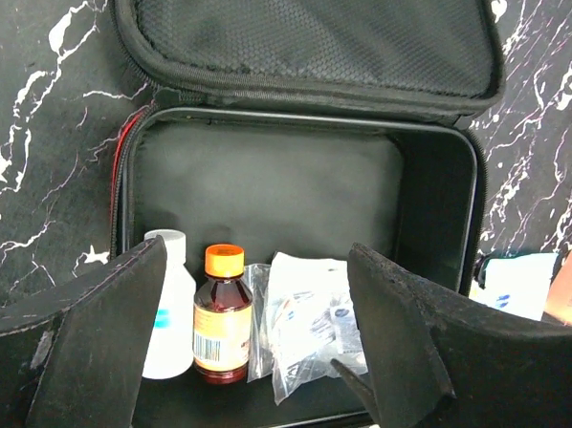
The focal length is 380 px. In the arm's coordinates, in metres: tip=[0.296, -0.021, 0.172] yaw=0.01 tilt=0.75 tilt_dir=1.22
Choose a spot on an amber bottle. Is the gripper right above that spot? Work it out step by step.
Amber bottle: at (222, 303)
Spot straight below the gripper: (198, 193)
Gap right in the picture ≈ 0.009 m
Gap up in the picture ≈ -0.074 m
Picture right, in the arm's axes = (cos(yaw), sin(yaw)) = (cos(0.01), sin(0.01)) = (1.000, 0.010)
Picture up, in the arm's axes = (-sin(yaw), cos(yaw)) = (-0.010, 1.000)
Move = gap right * picture right + gap up * picture up = 0.009 * (1.000, 0.010) + (-0.074) * (-0.010, 1.000) = (0.010, -0.074) m
Target = tip + move = (0.296, -0.021) + (0.010, -0.074) = (0.306, -0.095) m
Distance to move = sqrt(0.010^2 + (-0.074)^2) = 0.075 m
Lined up (within 0.02 m)? 0.075 >= 0.02, so no
